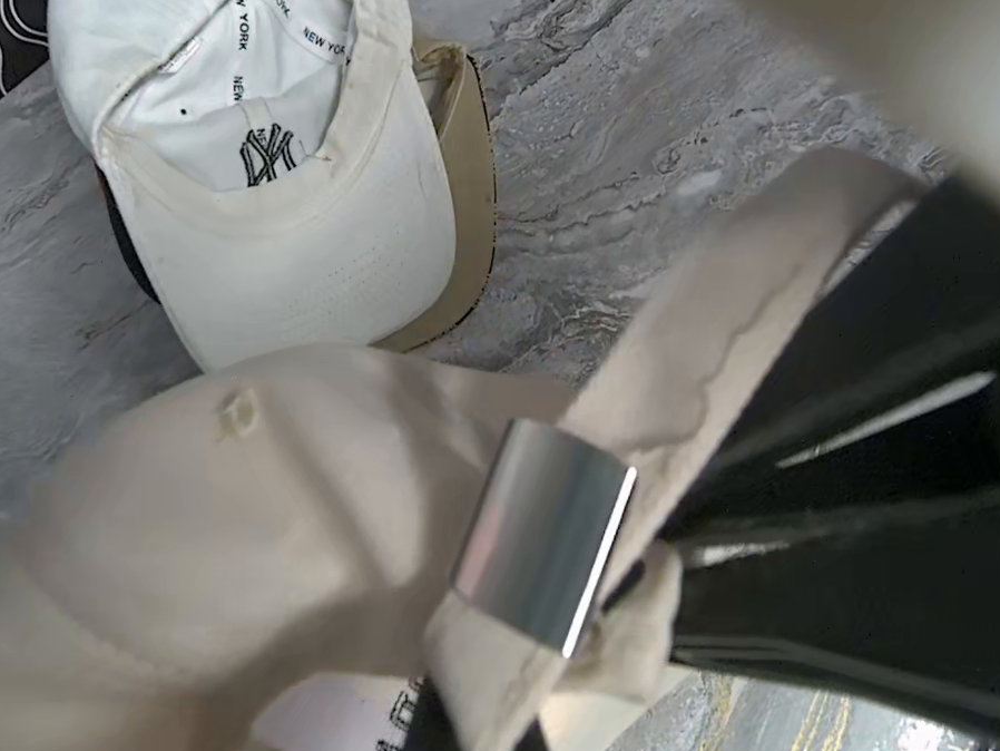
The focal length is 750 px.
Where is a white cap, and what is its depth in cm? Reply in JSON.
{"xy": [226, 19], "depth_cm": 36.7}
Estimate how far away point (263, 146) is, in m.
0.38
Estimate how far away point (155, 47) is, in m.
0.34
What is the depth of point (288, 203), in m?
0.37
